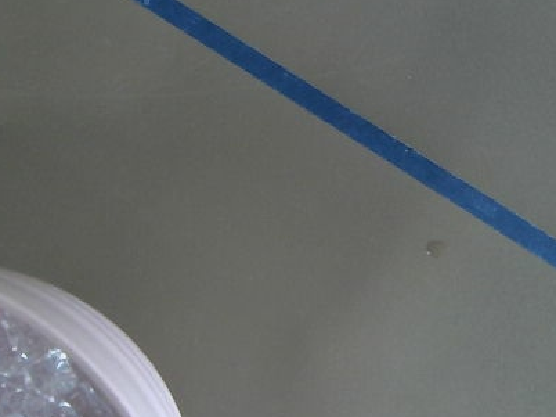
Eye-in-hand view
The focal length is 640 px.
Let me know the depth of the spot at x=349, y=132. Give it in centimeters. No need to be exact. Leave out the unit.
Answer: 27
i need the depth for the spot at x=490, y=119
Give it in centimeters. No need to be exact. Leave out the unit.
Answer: 26
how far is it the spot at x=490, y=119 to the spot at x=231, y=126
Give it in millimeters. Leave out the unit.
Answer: 109
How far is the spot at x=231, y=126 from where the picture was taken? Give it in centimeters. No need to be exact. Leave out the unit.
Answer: 27
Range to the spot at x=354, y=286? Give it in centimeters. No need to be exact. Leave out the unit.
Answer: 27
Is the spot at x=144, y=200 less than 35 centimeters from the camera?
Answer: Yes
